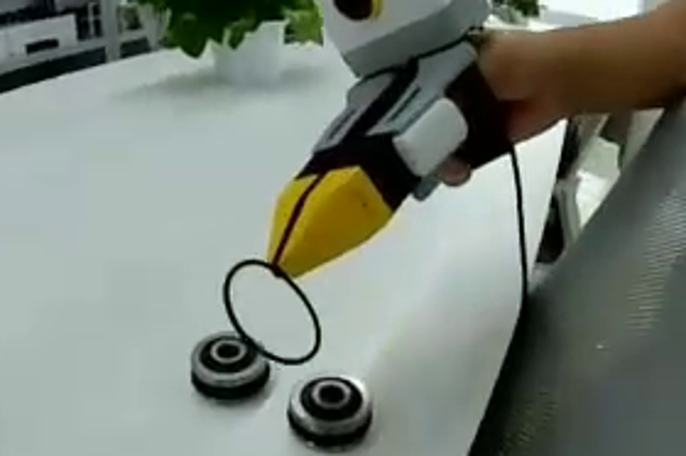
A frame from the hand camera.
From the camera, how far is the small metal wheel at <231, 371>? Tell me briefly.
From the viewpoint of this photo, the small metal wheel at <231, 371> is 273 mm away.

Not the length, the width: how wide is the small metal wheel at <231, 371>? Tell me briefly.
Side to side, the width of the small metal wheel at <231, 371> is about 43 mm.

